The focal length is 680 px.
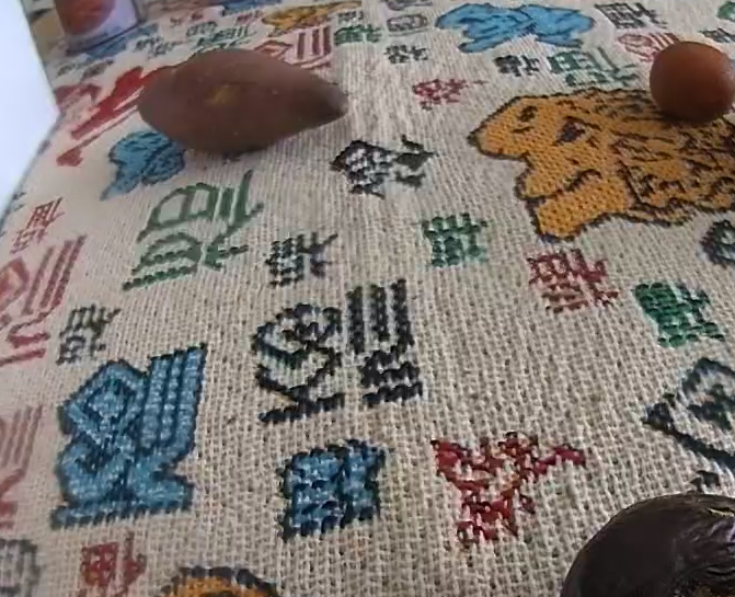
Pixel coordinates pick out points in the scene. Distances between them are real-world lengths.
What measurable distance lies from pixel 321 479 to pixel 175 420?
0.044 m

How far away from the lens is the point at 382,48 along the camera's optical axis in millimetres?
302

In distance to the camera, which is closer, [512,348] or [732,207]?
[512,348]

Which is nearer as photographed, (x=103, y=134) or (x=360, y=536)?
(x=360, y=536)

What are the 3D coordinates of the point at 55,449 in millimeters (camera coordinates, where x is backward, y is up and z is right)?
(-160, -34, -83)

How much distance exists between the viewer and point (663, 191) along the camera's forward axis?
0.186 meters

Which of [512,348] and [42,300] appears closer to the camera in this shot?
[512,348]

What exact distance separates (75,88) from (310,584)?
0.363 meters

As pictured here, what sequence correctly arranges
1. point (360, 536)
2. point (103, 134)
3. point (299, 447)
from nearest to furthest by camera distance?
1. point (360, 536)
2. point (299, 447)
3. point (103, 134)

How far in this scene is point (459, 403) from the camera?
14.1 cm

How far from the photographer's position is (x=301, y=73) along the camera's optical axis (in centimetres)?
23.2

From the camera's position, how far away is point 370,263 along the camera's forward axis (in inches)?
7.13

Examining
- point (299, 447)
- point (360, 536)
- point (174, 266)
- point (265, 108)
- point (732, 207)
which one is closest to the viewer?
point (360, 536)

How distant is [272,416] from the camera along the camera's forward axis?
0.494 feet

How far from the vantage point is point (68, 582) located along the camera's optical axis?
13.0 cm

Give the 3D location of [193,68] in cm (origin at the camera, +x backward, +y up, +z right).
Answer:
(-23.5, 8.5, -6.7)

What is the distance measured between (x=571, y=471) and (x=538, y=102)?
0.157 m

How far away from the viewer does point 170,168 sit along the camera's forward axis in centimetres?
25.6

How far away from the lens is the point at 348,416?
0.474ft

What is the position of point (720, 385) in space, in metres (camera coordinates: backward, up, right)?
(-0.130, -0.017, 0.075)

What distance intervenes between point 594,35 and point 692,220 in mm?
152

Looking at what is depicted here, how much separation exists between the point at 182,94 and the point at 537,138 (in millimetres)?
127

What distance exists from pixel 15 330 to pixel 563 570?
0.185 meters
